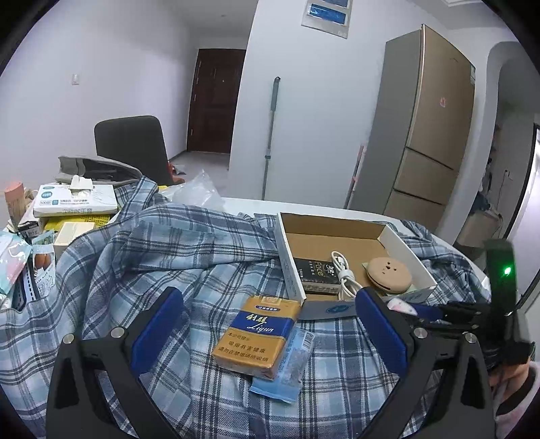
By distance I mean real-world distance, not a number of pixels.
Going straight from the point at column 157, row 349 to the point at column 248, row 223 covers 27.3 cm.
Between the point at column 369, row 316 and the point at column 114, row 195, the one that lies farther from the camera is the point at column 114, row 195.
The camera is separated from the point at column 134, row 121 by 62.9 cm.
